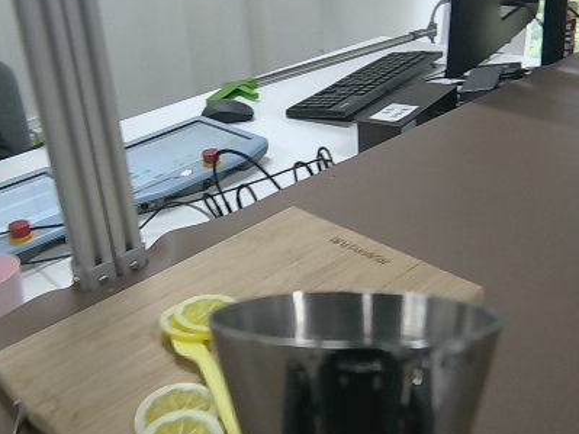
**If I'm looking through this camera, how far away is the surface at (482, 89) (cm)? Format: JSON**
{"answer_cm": 120.3}

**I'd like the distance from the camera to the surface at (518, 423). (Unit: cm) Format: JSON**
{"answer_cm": 44.9}

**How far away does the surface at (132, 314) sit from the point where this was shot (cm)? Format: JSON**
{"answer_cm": 57.0}

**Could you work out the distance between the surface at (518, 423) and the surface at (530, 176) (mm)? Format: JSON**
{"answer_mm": 392}

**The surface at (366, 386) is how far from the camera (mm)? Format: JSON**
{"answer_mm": 133}

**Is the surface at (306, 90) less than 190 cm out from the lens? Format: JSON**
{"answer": true}

